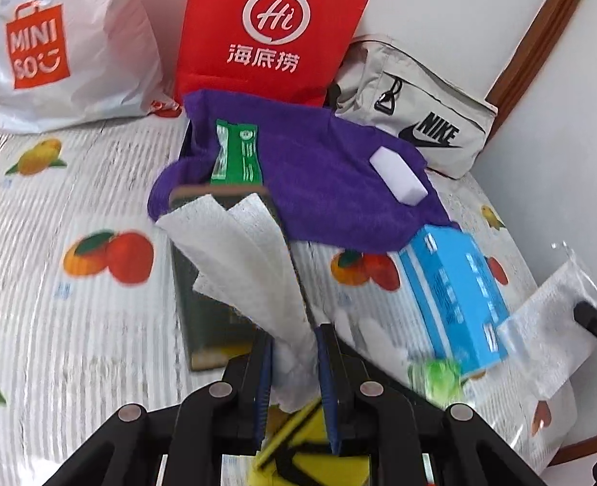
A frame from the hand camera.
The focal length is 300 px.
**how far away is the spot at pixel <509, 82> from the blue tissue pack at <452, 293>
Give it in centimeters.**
approximately 66.8 cm

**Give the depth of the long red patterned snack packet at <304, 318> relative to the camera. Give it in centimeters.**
I can't tell, because I don't see any long red patterned snack packet.

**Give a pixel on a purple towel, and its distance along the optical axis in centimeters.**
<337, 168>, 38.0 cm

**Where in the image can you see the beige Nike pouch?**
<414, 114>

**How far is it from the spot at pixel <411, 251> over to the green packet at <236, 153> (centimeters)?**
approximately 22.3 cm

